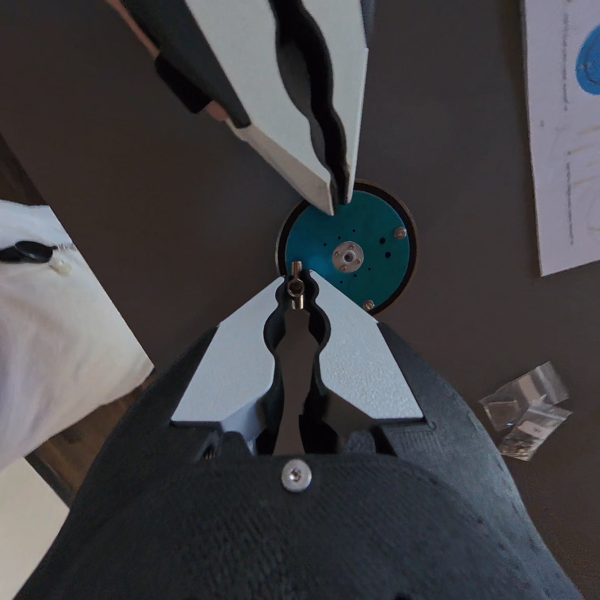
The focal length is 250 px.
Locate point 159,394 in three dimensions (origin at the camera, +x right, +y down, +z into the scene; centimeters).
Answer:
(-3.9, 2.7, 7.1)

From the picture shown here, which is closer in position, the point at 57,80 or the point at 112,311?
the point at 57,80

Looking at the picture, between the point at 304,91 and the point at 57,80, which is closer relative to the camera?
the point at 304,91

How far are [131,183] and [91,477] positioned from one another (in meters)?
0.187

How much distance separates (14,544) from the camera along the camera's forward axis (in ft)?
4.627

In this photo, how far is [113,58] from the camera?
0.518 ft

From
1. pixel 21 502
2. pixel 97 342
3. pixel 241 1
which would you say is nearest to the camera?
pixel 241 1

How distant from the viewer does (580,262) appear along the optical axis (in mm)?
190

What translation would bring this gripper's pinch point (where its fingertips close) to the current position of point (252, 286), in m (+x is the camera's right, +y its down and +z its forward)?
(-0.035, 0.003, 0.043)

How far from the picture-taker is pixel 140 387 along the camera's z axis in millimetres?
1553

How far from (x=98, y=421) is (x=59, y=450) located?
1.244 ft

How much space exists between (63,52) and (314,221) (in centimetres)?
18.9

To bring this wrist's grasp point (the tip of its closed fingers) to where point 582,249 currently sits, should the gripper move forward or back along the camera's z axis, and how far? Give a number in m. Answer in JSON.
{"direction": "forward", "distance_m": 0.035}

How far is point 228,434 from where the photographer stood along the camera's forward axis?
60 mm

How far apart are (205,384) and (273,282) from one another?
2.40 inches

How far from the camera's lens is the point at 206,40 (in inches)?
3.20

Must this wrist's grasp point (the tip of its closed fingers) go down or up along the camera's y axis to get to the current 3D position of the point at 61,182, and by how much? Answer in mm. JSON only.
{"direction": "up", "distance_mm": 69}

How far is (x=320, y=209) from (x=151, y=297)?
14.8cm

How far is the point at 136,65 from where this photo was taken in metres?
0.159

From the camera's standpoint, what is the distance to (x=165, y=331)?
20.5cm

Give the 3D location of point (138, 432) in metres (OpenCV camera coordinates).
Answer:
(-0.039, 0.032, 0.061)

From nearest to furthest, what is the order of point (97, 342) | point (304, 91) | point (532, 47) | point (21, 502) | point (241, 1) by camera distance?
point (241, 1)
point (304, 91)
point (532, 47)
point (97, 342)
point (21, 502)

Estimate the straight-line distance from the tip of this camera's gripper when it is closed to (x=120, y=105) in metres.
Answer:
0.163

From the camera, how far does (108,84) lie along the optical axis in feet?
0.530

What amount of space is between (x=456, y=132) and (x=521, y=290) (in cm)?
12.8

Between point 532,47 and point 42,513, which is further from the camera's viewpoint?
point 42,513

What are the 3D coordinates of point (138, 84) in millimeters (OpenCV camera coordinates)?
(-104, -138, 162)
